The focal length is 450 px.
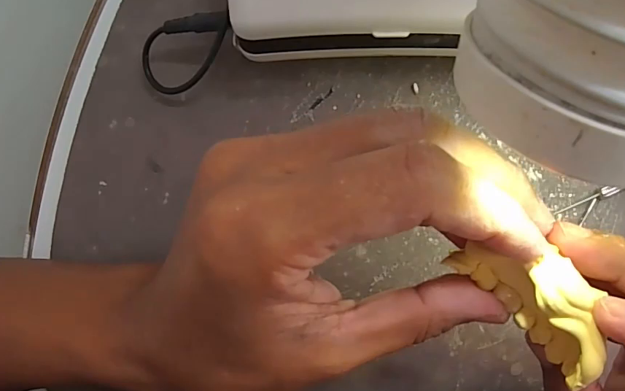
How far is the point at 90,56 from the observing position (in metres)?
0.218

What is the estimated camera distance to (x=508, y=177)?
0.107 m

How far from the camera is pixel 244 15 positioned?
165 millimetres

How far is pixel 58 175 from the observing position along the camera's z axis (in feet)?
0.692

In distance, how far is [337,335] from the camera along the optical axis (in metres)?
0.123

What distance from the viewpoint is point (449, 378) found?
19.2cm

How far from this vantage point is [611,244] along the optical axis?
4.19 inches

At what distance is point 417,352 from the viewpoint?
19.5 cm

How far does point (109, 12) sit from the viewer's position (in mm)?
218
